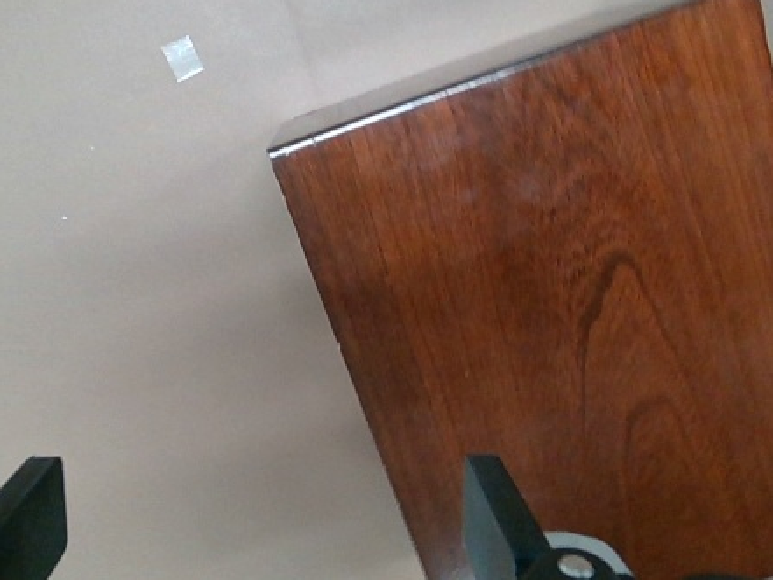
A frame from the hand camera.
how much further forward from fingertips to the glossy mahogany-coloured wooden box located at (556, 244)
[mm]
199

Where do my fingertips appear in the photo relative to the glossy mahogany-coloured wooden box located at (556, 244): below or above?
below

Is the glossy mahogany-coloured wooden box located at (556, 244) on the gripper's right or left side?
right

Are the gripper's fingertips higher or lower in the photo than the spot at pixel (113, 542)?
higher

